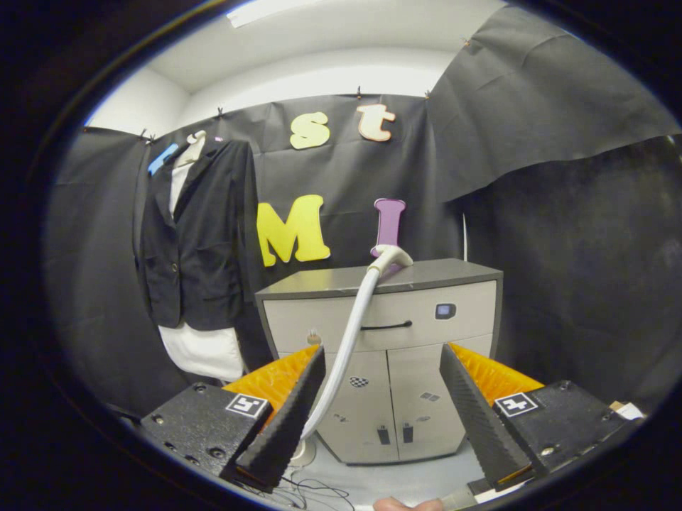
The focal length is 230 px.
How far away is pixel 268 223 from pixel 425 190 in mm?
712

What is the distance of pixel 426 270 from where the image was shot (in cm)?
55.1

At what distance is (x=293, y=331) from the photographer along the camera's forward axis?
470mm

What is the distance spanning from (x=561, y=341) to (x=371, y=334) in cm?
52.5

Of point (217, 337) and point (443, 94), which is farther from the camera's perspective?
point (443, 94)

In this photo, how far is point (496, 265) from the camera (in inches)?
26.65

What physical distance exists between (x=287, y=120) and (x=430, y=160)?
0.778 meters

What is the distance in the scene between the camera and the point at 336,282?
0.527 m

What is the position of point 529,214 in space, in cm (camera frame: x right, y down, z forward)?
(52.3, -14.0, 47.4)

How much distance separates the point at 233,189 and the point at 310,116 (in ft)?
2.404

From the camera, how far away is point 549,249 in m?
0.409

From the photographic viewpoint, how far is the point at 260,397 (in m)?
0.081

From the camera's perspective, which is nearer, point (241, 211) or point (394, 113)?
point (241, 211)

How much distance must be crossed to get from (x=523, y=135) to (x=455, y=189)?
0.417 m

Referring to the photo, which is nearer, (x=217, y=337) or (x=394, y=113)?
(x=217, y=337)

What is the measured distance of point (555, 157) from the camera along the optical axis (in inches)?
11.29

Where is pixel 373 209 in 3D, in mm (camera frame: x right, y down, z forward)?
(138, -234, 993)

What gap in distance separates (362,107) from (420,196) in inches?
25.16

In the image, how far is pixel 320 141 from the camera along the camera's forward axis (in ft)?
3.149

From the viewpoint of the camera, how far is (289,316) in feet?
1.535

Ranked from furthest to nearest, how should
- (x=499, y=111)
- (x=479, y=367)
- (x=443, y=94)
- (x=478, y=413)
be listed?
(x=443, y=94) > (x=499, y=111) > (x=479, y=367) > (x=478, y=413)

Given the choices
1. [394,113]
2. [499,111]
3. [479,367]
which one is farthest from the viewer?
[394,113]

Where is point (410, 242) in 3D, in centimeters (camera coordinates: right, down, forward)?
(31.7, -7.1, 102.3)
